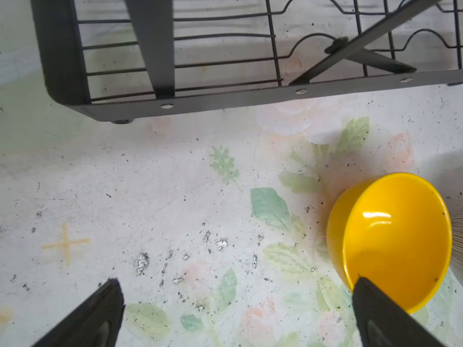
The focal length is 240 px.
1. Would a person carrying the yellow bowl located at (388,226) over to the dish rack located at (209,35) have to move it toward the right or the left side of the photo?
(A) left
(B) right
A
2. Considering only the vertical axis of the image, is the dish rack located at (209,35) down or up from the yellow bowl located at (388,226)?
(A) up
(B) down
A
